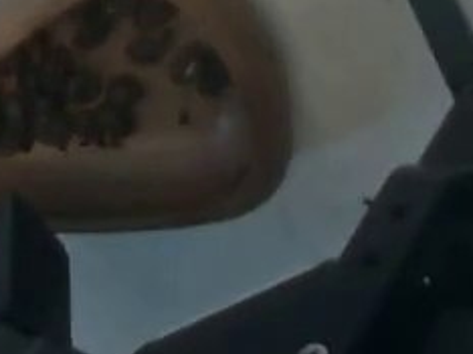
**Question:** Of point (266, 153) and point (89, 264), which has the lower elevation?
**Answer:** point (89, 264)

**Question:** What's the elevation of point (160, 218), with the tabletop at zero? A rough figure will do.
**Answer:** 19 mm

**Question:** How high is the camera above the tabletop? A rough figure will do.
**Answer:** 253 mm

